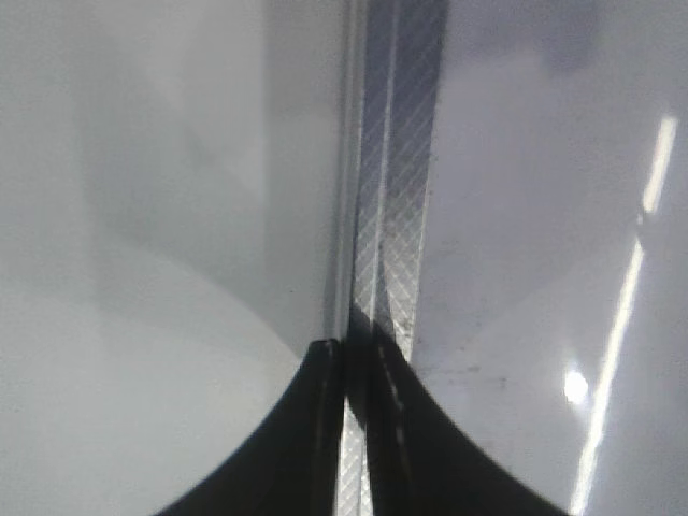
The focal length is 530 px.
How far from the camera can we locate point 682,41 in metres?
0.115

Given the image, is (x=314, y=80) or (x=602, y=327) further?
(x=602, y=327)

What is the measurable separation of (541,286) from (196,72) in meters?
0.094

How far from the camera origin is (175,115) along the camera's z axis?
101 millimetres

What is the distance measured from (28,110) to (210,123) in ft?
0.103

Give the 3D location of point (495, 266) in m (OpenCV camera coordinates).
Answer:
(0.036, 0.006, 0.128)

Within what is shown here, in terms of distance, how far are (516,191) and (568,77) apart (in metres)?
0.026

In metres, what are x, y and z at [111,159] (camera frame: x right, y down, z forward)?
(-0.044, -0.015, 0.102)

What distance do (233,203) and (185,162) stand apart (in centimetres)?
1.2

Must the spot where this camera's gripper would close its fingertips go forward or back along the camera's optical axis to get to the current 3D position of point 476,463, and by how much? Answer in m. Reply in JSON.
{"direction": "back", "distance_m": 0.048}

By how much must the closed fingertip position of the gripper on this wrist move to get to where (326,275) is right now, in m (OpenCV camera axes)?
(-0.006, -0.024, 0.001)

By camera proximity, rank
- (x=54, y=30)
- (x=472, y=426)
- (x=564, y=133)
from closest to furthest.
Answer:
(x=54, y=30), (x=564, y=133), (x=472, y=426)

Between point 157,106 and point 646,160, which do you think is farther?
point 646,160

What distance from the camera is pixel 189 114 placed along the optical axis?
0.102 metres

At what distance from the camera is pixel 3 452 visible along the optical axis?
0.119 meters

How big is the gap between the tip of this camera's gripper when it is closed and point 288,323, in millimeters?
20

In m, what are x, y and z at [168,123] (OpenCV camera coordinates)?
(-0.034, -0.022, 0.101)

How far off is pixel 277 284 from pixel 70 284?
4.2cm

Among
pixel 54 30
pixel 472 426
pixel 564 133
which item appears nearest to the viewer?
pixel 54 30

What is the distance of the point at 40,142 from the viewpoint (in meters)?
0.098

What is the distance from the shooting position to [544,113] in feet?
0.380

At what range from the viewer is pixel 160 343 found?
119mm

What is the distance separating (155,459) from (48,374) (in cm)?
3.3

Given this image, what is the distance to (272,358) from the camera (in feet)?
0.414

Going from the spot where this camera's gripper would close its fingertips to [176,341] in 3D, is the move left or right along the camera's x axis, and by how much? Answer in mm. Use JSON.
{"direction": "left", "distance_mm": 40}

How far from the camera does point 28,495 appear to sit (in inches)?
4.89

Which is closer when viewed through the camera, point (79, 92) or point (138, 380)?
point (79, 92)
